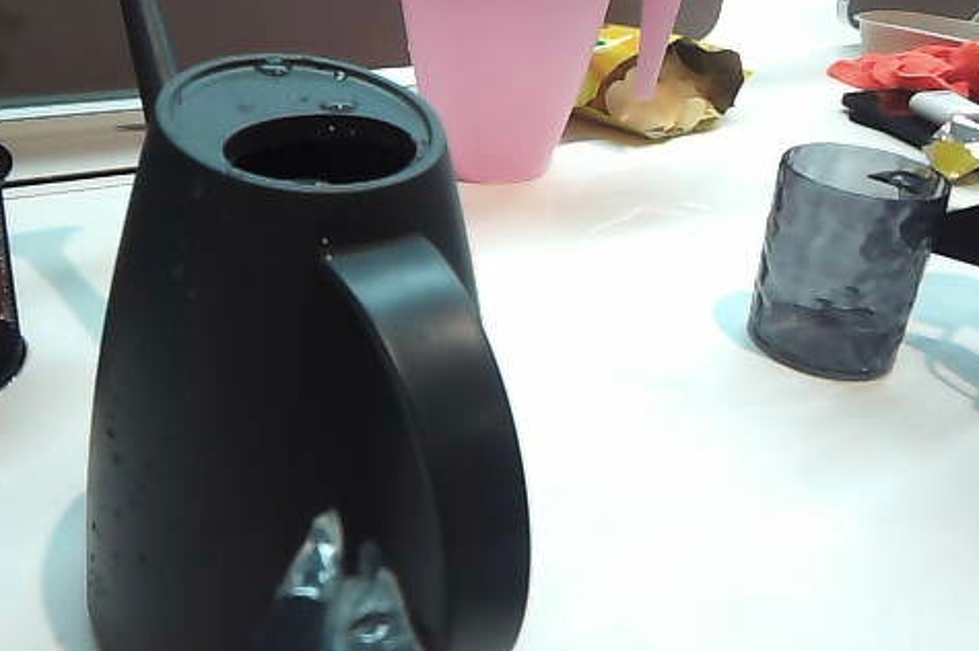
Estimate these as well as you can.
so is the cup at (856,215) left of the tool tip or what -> no
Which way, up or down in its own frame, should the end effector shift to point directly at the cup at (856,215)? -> down
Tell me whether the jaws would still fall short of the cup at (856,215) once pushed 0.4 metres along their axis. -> no
